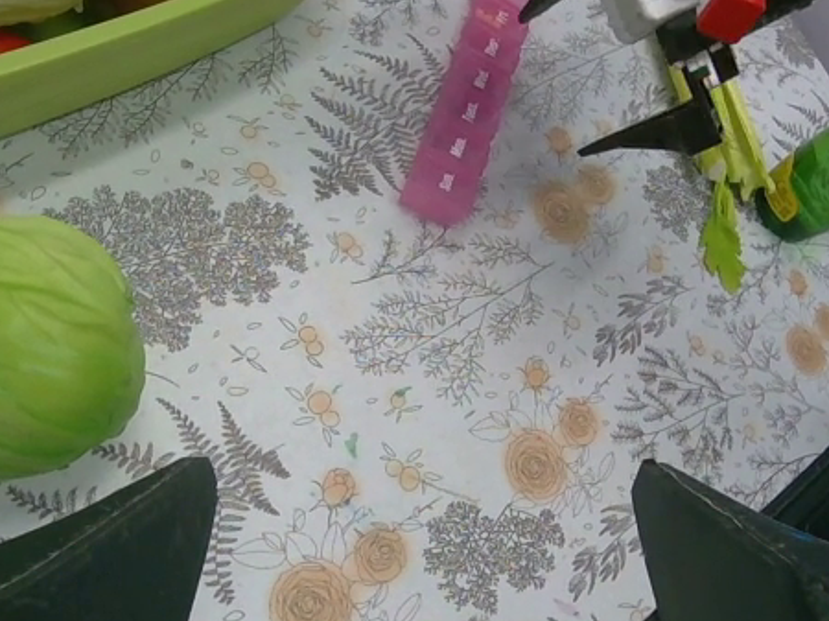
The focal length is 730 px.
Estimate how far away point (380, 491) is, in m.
0.37
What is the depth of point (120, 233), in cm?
35.1
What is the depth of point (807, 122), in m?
0.62
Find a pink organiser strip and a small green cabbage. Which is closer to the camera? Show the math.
Pink organiser strip: pixel (439, 194), depth ≈ 40.8 cm
Small green cabbage: pixel (0, 360), depth ≈ 23.3 cm
Comparison: 23.3 < 40.8
Closer: small green cabbage
